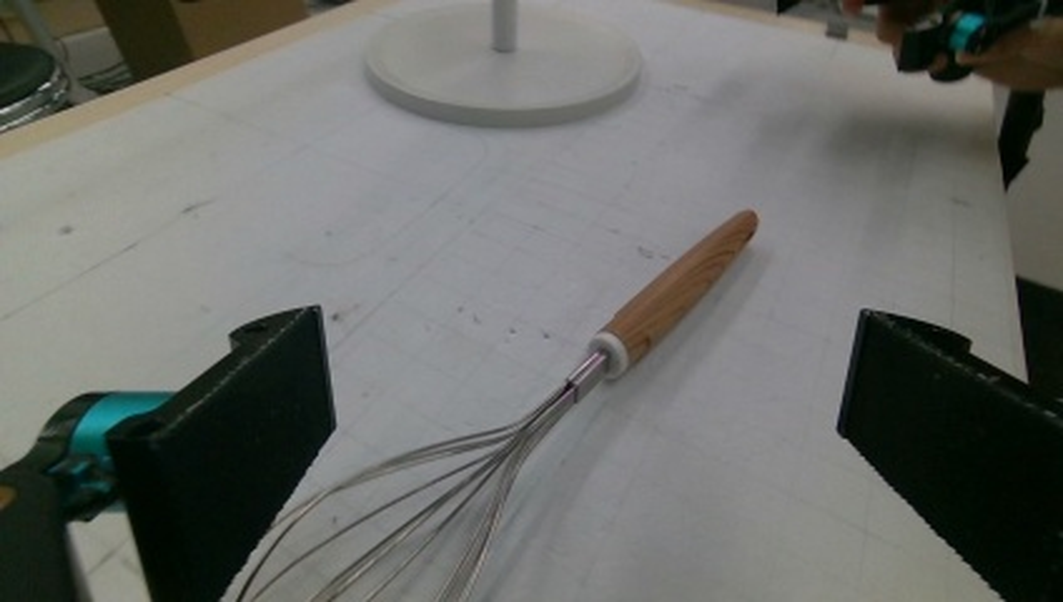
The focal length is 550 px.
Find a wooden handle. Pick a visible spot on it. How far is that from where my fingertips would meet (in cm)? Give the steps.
Where the fingertips would meet: at (577, 337), depth ~ 11.4 cm
Wooden handle: at (655, 309), depth ~ 21.3 cm
Forward = object depth - fingertip depth = 21.3 - 11.4 = 9.9 cm
Right of the fingertips ~ 3.9 cm
Down from the fingertips ~ -0.4 cm
Straight-line distance = sqrt(forward**2 + right**2 + down**2) = sqrt(9.9**2 + 3.9**2 + (-0.4)**2) = 10.6 cm
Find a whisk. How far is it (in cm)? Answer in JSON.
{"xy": [470, 487], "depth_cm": 18.0}
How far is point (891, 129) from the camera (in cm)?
38.1
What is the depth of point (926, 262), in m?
0.276
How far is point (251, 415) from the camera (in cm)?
7.0
